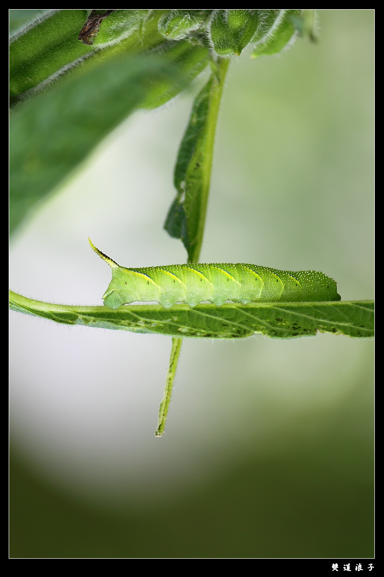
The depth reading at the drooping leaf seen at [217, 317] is 6.3 inches.
